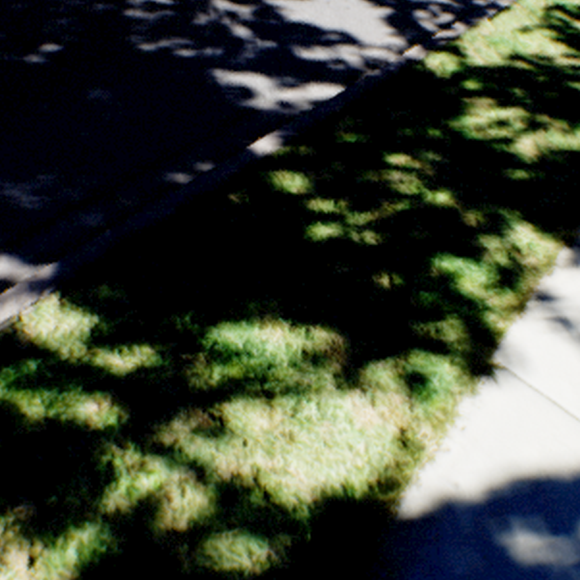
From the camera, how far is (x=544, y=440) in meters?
3.14

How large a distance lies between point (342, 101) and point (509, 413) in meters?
2.76

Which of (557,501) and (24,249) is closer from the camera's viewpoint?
(557,501)

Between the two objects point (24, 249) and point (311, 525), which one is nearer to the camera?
point (311, 525)

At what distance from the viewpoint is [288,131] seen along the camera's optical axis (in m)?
4.42

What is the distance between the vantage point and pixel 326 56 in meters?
5.45

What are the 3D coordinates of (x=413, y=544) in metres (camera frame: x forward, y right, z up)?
(2.73, 0.52, -1.04)

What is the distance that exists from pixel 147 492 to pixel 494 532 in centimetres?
150

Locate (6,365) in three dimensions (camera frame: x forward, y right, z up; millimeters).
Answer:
(2940, -1302, -327)

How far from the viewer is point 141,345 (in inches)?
123

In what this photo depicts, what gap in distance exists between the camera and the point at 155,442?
2822 millimetres

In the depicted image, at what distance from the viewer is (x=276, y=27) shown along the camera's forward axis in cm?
565

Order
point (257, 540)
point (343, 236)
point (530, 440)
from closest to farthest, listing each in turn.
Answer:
point (257, 540), point (530, 440), point (343, 236)

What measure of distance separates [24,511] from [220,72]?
365 centimetres

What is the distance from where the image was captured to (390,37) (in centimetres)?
590

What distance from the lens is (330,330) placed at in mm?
3347

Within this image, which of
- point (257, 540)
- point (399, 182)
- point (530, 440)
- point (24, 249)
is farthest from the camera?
point (399, 182)

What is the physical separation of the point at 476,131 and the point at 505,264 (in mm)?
1460

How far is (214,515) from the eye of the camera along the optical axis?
2.67 m

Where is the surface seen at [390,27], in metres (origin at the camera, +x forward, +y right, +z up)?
(6.04, 1.03, 2.71)

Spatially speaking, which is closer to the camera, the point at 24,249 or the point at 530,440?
the point at 530,440

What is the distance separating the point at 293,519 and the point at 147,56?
12.7 ft

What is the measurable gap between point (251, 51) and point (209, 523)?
4.06m
